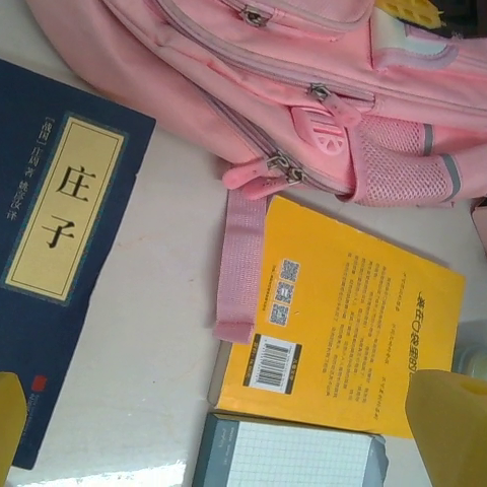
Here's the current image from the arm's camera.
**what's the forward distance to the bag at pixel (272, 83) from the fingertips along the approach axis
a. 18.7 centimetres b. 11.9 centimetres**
a

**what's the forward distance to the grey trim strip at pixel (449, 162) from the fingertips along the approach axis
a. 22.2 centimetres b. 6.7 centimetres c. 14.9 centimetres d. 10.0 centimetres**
a

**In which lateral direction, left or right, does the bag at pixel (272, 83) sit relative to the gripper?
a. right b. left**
a

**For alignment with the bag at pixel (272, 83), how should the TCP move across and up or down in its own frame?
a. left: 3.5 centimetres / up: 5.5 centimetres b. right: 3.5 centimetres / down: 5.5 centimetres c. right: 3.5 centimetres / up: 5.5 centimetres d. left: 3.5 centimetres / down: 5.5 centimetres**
c

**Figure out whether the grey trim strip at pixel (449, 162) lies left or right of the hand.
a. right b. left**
a

